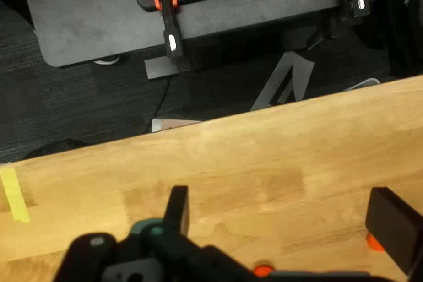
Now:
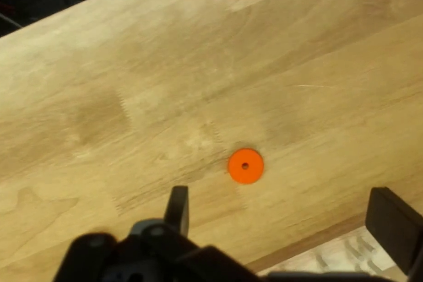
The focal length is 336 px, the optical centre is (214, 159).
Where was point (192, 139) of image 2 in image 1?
[346, 213]
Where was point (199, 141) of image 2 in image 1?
[351, 215]
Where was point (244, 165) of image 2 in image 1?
hidden
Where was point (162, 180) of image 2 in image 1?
[318, 236]
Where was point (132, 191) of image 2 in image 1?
[295, 240]
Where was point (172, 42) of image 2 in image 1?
[349, 143]
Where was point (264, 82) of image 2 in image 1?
[407, 183]
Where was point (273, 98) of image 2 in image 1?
[411, 196]
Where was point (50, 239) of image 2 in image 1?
hidden
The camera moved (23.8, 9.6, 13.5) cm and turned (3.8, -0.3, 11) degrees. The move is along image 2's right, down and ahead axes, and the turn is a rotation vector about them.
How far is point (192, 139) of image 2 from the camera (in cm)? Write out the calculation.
Same point in image 1: (346, 213)
Lens distortion: small
With the camera's turn undone = (346, 213) rotated by (-3.8, 0.3, -11) degrees = (360, 209)
Shift in x = 360 − 192 = 168 px
Pixels from centre = 360 − 214 = 146 px
Depth = (focal length × move right − pixels from centre × move ahead) / shift = (336 × 23.8 − 146 × 13.5) / 168 = (7996.8 − 1971) / 168 = 6025.8 / 168 = 35.9 cm
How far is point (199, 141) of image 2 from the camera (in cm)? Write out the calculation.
Same point in image 1: (351, 215)
Lens distortion: small
With the camera's turn undone = (351, 215) rotated by (-3.8, 0.3, -11) degrees = (365, 210)
Shift in x = 365 − 199 = 166 px
Pixels from centre = 365 − 214 = 151 px
Depth = (focal length × move right − pixels from centre × move ahead) / shift = (336 × 23.8 − 151 × 13.5) / 166 = (7996.8 − 2038.5) / 166 = 5958.3 / 166 = 35.9 cm
